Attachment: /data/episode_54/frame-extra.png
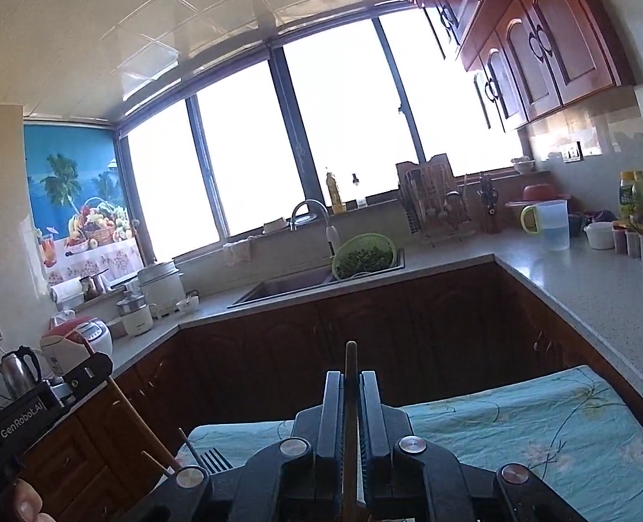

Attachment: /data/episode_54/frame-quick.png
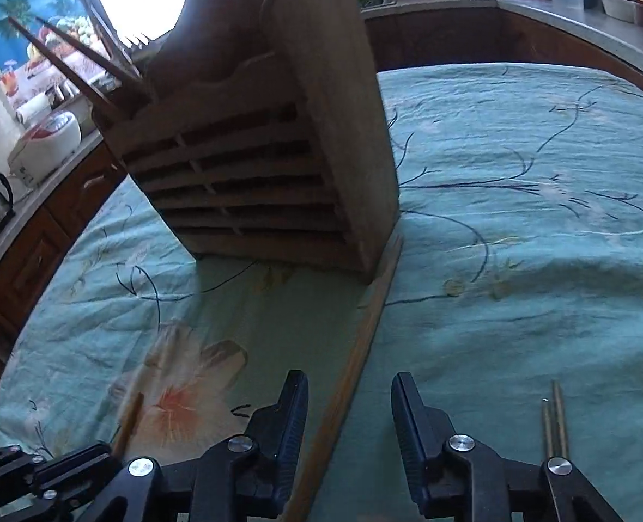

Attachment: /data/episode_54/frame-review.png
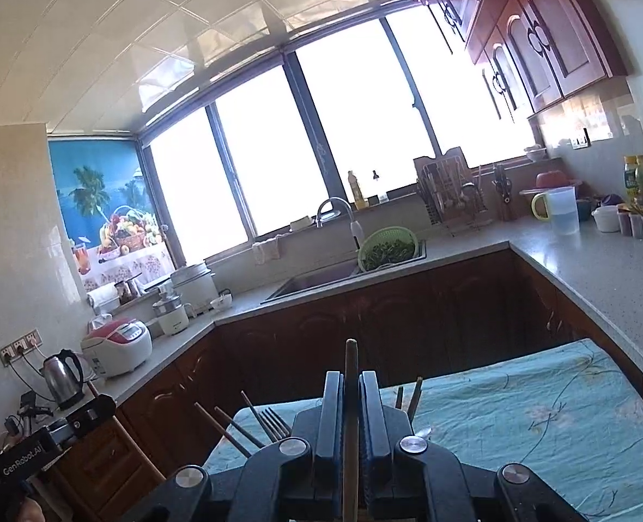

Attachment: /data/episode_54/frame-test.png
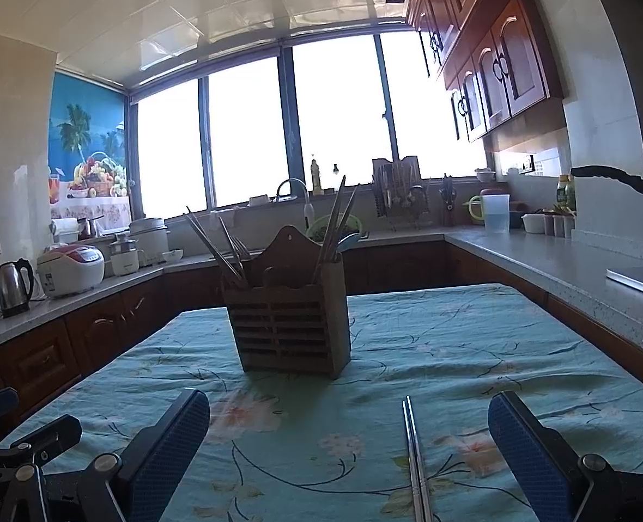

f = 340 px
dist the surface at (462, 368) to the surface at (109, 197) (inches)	83.5
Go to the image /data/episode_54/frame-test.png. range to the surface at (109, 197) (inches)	69.2
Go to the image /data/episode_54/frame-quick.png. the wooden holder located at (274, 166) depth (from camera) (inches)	4.7
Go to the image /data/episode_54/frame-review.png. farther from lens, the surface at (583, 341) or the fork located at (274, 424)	surface at (583, 341)
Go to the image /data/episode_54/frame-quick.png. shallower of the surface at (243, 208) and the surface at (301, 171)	surface at (301, 171)
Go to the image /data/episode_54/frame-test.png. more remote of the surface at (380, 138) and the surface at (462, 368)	surface at (380, 138)
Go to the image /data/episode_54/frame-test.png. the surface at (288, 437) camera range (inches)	9.8
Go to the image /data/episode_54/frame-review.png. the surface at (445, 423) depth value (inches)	15.9
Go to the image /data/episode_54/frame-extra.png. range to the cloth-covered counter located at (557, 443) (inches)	10.7
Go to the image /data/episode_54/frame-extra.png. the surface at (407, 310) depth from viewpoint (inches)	46.2
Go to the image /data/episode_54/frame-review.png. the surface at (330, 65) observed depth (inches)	68.5
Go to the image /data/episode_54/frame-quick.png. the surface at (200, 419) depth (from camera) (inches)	5.0
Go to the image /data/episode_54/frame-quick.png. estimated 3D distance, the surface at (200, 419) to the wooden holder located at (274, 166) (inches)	4.3
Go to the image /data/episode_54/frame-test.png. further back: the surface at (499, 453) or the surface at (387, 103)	surface at (387, 103)
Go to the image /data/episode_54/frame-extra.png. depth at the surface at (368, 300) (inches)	47.1
